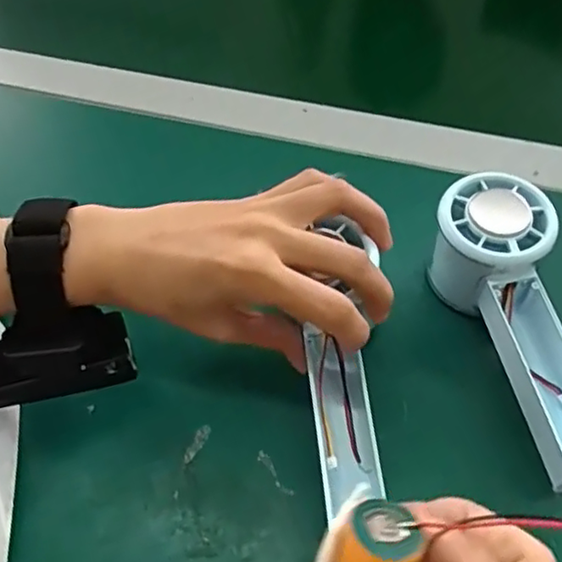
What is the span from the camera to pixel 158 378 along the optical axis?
0.329m

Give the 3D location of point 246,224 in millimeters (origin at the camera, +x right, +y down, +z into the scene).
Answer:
(-14, -24, 260)

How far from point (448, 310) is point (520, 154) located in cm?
13.2

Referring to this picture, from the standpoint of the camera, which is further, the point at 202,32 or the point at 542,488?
the point at 202,32

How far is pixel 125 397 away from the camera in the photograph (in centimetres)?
32.7

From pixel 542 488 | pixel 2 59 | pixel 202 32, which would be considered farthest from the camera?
pixel 202 32

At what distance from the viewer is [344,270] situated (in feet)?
0.869

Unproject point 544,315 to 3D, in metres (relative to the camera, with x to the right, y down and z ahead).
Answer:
(0.133, 0.017, 0.312)

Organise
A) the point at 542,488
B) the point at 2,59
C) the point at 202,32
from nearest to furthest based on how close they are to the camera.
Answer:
the point at 542,488
the point at 2,59
the point at 202,32

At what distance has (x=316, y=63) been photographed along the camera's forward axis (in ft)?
3.702

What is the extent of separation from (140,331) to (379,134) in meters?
0.215

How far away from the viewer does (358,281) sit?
269 millimetres

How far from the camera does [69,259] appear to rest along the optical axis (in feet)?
0.884

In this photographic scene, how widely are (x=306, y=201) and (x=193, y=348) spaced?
106 millimetres

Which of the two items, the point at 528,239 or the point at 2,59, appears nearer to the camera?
the point at 528,239

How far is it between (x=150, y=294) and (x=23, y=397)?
0.083m

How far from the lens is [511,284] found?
310 millimetres

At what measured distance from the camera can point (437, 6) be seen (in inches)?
40.79

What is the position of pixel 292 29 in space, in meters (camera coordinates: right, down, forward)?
(0.020, -0.430, 1.034)

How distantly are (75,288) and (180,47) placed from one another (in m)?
0.829

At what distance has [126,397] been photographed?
326 mm

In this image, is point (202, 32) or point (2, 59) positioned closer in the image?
point (2, 59)

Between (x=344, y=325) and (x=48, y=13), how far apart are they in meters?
0.842
